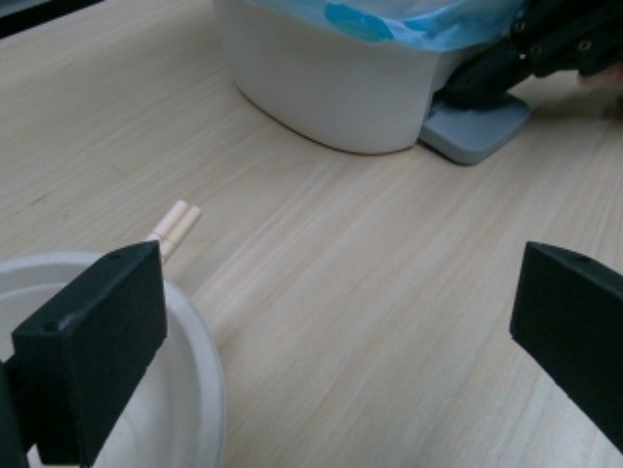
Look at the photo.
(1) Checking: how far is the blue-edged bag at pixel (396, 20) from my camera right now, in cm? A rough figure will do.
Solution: 18 centimetres
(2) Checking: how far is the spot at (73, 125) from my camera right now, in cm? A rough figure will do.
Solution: 29 centimetres
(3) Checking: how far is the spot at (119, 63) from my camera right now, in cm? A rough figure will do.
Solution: 35 centimetres
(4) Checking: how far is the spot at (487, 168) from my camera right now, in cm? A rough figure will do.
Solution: 25 centimetres
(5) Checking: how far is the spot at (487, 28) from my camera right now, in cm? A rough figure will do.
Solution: 21 centimetres
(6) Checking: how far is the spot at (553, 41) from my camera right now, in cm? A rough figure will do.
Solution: 22 centimetres
